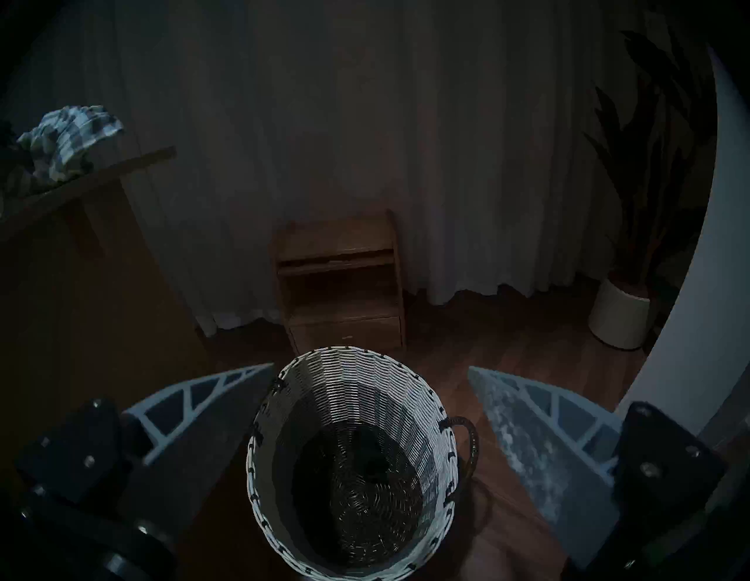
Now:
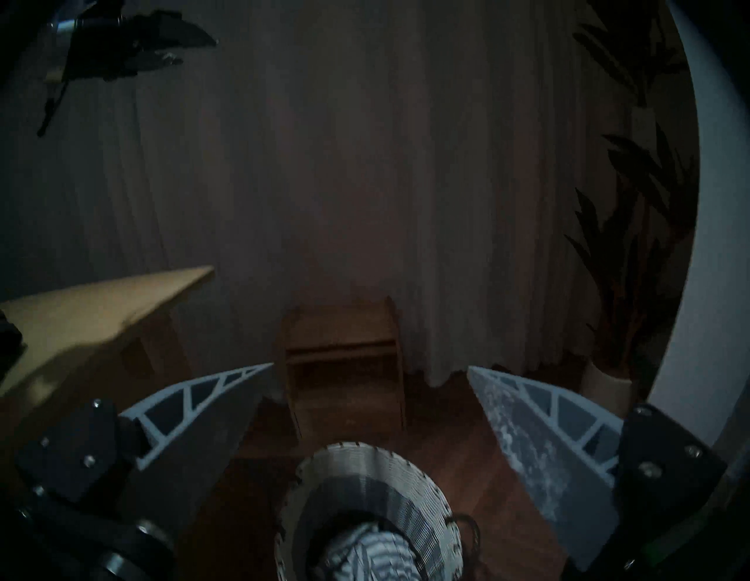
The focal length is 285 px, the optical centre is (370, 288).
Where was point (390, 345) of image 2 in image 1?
[388, 256]
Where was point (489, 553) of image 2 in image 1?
[490, 474]
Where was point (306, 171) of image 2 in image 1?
[292, 63]
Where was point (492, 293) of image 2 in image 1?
[503, 204]
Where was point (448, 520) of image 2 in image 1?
[443, 425]
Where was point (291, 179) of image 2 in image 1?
[275, 74]
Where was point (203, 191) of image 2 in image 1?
[182, 97]
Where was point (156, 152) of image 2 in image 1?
[135, 63]
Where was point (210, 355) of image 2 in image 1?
[205, 276]
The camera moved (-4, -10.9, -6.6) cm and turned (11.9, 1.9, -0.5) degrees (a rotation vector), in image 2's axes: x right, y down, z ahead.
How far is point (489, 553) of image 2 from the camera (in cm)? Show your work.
In image 1: (490, 474)
Lens distortion: too large to triangulate
Depth by eye ≈ 60.4 cm
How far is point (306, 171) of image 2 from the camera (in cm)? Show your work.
In image 1: (292, 63)
Lens distortion: too large to triangulate
Depth by eye ≈ 97.2 cm
